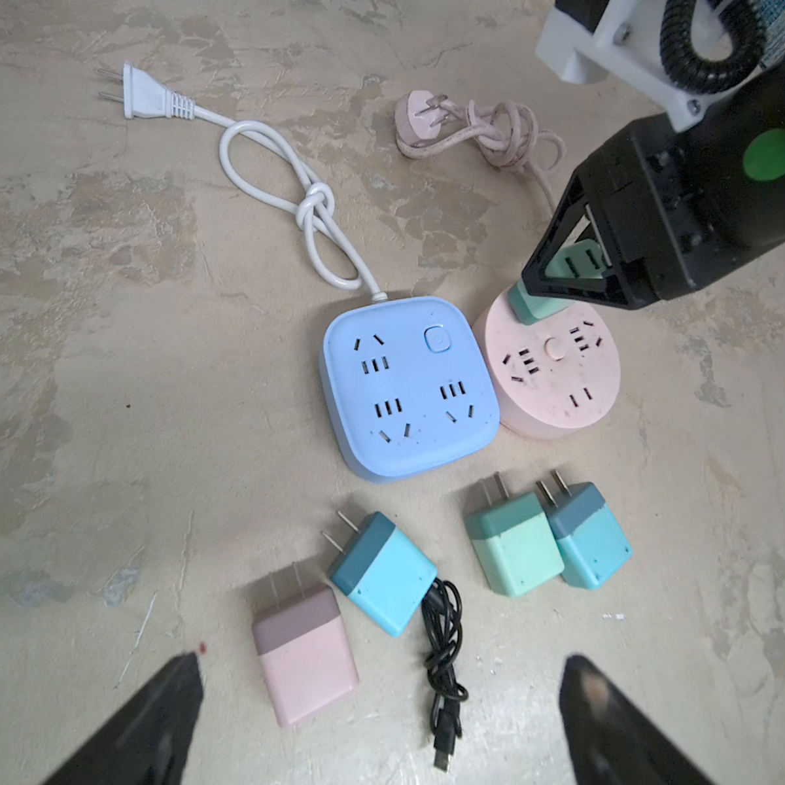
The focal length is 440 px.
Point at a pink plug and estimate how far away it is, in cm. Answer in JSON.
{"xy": [305, 653], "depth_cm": 20.6}
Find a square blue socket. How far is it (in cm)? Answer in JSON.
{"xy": [410, 388], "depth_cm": 25.7}
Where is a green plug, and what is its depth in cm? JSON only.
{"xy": [513, 550], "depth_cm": 24.6}
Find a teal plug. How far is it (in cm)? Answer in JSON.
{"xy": [590, 537], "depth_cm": 25.9}
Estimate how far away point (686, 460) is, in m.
0.325
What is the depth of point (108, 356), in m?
0.253
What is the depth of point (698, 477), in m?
0.323
